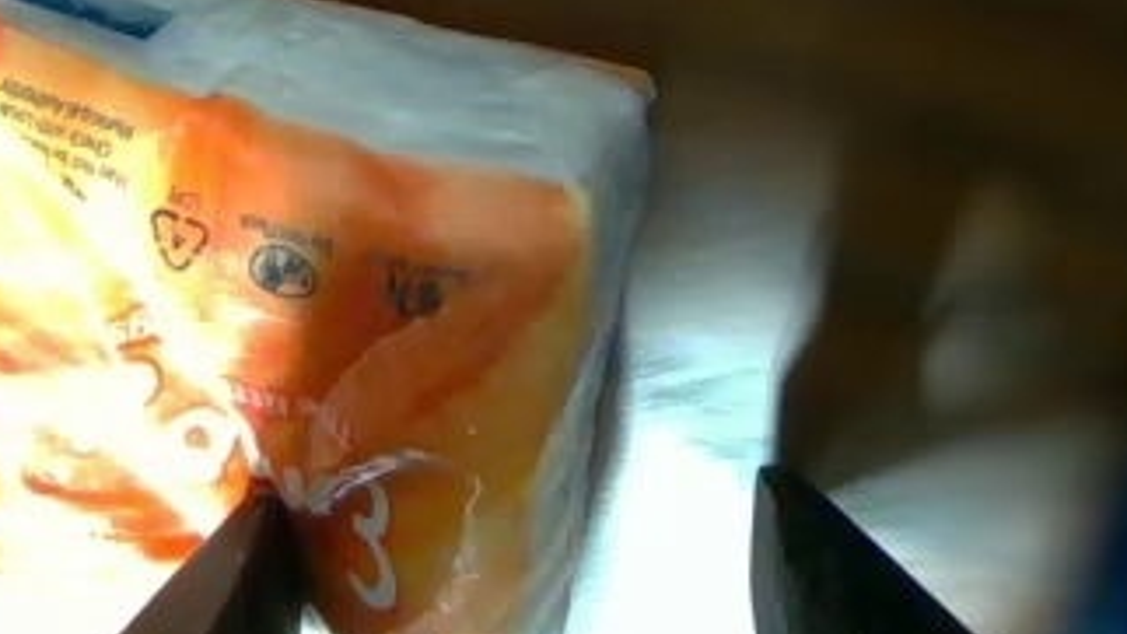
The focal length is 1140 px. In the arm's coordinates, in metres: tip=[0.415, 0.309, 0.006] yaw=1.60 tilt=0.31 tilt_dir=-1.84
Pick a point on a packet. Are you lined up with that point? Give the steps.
Packet: at (271, 201)
Going straight down, the gripper lands at: (494, 580)
Error right in the image ≈ -0.014 m
Error up in the image ≈ 0.036 m
Image right, in the arm's axes = (cos(yaw), sin(yaw)) = (cos(1.60), sin(1.60)) = (-0.029, 1.000)
Image up, in the arm's axes = (-sin(yaw), cos(yaw)) = (-1.000, -0.029)
Move = error right × image right + error up × image up = -0.014 × (-0.029, 1.000) + 0.036 × (-1.000, -0.029) = (-0.036, -0.015) m
Goal = tip + move = (0.415, 0.309) + (-0.036, -0.015) = (0.379, 0.294) m
Length of the move = √((-0.036)² + (-0.015)²) = 0.039 m
Lined up (within 0.02 m)? 0.039 ≥ 0.02, so no
